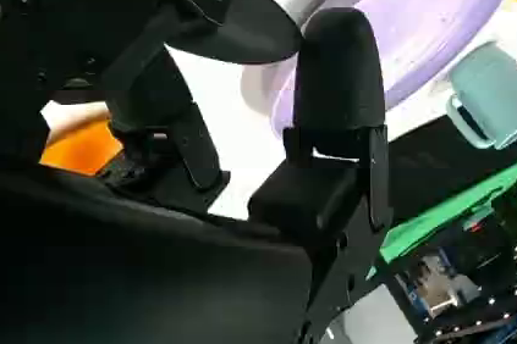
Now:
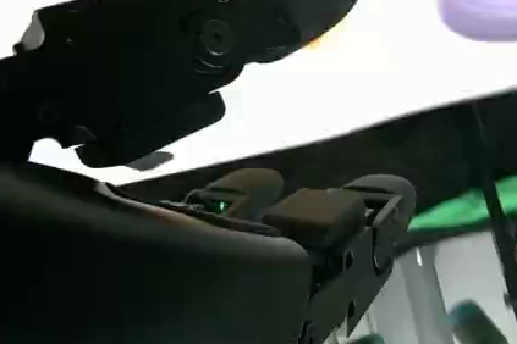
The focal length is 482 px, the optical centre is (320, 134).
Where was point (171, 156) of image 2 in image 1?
hidden
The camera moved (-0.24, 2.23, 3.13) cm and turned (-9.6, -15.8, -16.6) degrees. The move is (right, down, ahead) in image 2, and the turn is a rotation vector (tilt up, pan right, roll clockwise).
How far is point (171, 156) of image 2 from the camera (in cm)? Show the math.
Same point in image 1: hidden, so can't triangulate
Depth: about 56.2 cm
